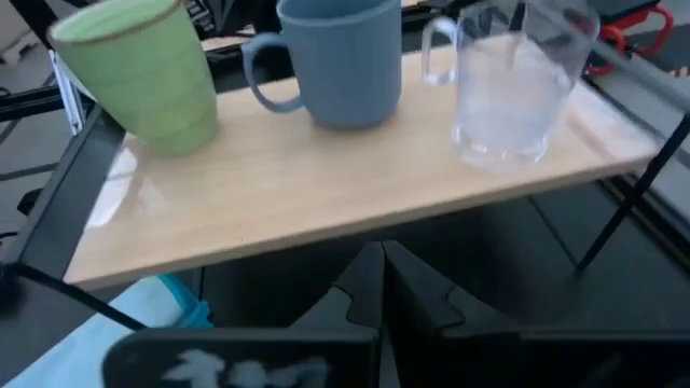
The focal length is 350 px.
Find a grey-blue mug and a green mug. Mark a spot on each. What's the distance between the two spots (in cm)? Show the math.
Grey-blue mug: pixel (340, 58), depth ≈ 23.1 cm
Green mug: pixel (139, 69), depth ≈ 22.9 cm
Gap in the image plane ≈ 13.2 cm
Depth gap = 23.1 - 22.9 = 0.2 cm
Distance = √(gap in the image plane² + depth gap²) = √(13.2² + 0.2²) = 13.2 cm
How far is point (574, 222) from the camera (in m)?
0.39
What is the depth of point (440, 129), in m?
0.28
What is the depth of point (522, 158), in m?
0.24
